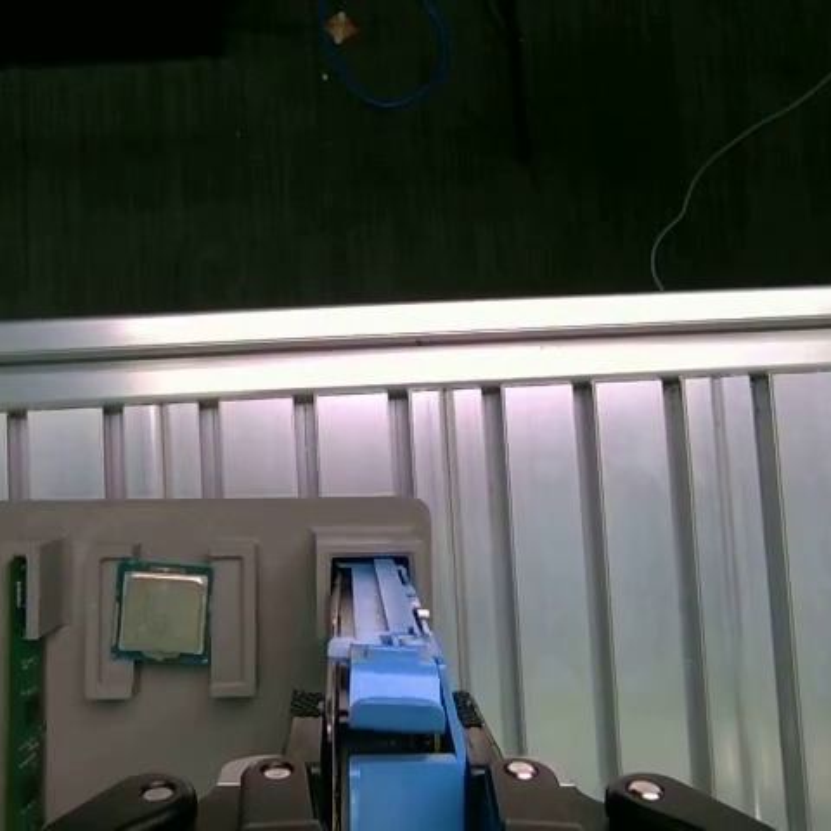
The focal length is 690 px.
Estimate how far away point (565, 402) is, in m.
0.297
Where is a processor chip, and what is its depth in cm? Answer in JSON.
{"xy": [163, 601], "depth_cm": 26.5}
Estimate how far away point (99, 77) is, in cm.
112.3
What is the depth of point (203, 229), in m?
1.120
